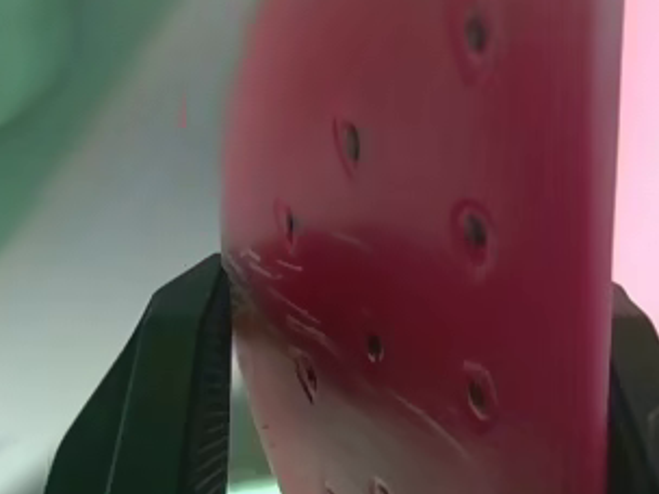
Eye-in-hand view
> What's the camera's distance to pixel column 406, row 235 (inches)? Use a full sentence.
The camera sees pixel column 406, row 235 at a depth of 3.6 in.
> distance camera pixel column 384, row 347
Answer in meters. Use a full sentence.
Pixel column 384, row 347 has a depth from the camera of 0.101 m.
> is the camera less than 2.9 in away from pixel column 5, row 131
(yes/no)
No
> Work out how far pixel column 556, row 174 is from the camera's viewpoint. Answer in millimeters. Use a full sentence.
In camera coordinates, pixel column 556, row 174 has a depth of 76 mm.
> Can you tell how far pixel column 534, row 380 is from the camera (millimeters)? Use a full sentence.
The range from the camera to pixel column 534, row 380 is 85 mm.
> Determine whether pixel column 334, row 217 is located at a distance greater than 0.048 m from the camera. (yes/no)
Yes
